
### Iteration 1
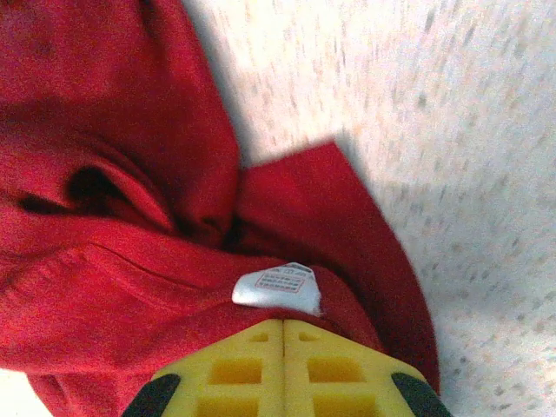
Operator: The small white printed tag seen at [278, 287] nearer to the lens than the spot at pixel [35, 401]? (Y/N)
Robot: Y
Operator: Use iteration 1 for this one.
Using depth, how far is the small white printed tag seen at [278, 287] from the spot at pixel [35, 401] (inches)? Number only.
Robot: 10.5

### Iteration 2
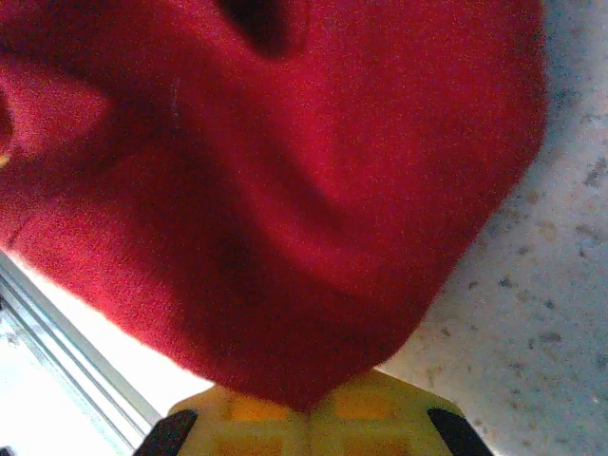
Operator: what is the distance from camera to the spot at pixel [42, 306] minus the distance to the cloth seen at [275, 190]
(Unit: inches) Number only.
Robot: 6.7
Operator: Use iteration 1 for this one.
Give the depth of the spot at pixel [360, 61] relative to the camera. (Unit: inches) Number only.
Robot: 5.7
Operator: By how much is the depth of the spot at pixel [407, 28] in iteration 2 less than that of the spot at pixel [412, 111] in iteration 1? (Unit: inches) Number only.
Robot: 2.9
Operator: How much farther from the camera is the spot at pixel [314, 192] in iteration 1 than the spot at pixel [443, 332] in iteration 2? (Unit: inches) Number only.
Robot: 2.6
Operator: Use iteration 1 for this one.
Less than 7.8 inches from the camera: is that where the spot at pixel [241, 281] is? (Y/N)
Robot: Y
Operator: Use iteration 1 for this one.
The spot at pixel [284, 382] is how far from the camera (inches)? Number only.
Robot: 2.4
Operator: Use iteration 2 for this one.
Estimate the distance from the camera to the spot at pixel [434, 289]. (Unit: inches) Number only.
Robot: 3.0
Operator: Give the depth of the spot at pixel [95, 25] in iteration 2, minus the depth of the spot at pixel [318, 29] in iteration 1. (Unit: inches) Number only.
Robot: -2.3
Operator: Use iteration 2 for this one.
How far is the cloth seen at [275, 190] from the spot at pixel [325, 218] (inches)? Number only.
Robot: 0.5
